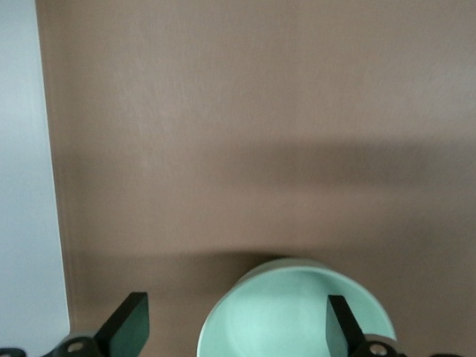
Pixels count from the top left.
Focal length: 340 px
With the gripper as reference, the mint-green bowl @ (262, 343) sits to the right.
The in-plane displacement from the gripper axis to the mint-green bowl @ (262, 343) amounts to 0.013 meters to the right and 0.058 meters down.
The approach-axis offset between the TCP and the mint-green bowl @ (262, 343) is 0.079 meters.
